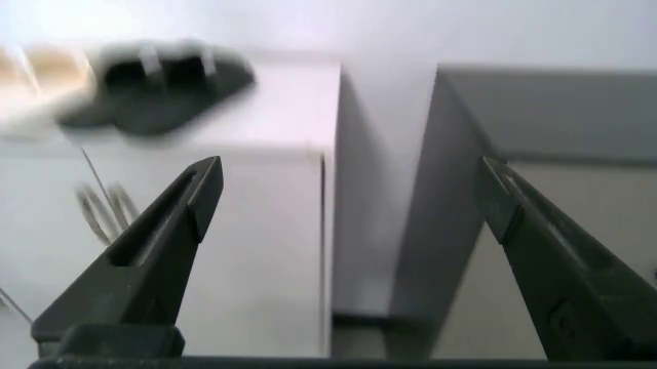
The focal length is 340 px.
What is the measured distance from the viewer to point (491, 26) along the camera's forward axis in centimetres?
61.0

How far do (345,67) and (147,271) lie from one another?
0.645m

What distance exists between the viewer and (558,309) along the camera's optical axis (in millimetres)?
81

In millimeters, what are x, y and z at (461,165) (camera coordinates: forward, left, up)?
(523, -207, 27)

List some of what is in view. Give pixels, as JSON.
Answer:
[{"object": "black slippers", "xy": [155, 87]}]

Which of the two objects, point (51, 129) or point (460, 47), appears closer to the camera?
point (51, 129)

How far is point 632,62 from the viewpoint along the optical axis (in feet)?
2.116

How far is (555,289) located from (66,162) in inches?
21.02

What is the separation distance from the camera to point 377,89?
0.693 metres

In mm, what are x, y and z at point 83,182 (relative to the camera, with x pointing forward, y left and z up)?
(457, 336, 0)

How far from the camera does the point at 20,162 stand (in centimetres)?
43.8

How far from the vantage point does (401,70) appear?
0.667m

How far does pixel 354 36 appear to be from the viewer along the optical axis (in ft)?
2.065

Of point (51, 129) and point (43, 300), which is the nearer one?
point (51, 129)

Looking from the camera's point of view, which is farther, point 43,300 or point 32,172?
point 43,300

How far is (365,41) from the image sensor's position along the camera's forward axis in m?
0.635

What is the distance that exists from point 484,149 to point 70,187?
1.863 feet

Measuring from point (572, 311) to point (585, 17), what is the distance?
730 millimetres
